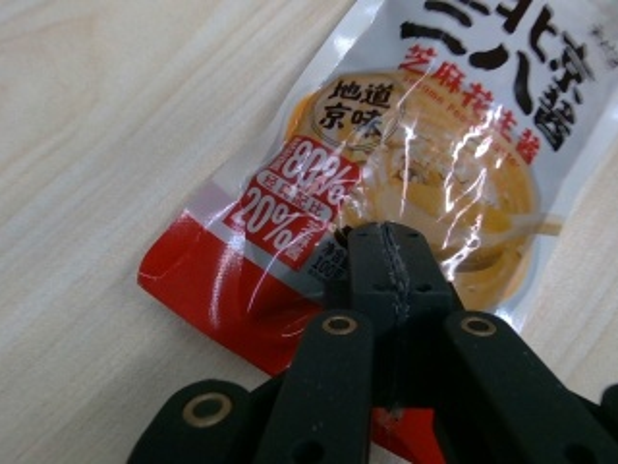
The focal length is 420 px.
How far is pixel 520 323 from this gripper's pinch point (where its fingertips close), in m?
0.046

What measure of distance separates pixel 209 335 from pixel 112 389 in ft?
0.093

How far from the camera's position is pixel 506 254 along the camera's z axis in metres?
0.109

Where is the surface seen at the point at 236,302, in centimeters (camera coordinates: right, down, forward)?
(-1.7, 1.7, 10.4)

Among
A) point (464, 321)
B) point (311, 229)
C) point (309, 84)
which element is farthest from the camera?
point (309, 84)

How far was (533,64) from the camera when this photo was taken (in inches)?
4.44

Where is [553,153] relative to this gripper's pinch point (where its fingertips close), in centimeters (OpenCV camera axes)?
(5.1, -3.0, 0.2)

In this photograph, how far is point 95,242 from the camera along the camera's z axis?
0.114 meters

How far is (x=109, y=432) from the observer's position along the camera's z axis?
0.345ft

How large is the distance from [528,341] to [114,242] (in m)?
0.118

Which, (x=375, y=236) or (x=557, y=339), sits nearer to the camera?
(x=375, y=236)

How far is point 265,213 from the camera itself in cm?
10.6

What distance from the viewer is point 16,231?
0.114 metres

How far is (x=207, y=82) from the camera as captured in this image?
12.6 centimetres

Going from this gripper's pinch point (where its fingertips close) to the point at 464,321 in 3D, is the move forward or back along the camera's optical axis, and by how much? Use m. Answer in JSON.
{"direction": "back", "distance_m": 0.044}

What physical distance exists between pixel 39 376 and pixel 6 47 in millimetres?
90

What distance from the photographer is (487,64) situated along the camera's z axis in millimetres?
108

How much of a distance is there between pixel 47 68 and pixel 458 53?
4.48 inches

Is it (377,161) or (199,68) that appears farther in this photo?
(199,68)

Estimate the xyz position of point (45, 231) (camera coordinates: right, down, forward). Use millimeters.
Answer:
(-68, 0, 114)

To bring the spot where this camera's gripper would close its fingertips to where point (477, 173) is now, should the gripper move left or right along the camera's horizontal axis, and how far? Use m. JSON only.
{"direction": "right", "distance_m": 0.024}

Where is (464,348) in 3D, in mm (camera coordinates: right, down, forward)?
(24, 18, 62)

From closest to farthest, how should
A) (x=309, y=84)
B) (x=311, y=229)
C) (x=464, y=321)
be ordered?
(x=464, y=321), (x=311, y=229), (x=309, y=84)

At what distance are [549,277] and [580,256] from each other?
1.3cm

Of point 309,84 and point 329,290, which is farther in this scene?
point 309,84

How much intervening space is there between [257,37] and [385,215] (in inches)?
3.00

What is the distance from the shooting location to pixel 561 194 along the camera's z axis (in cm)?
12.0
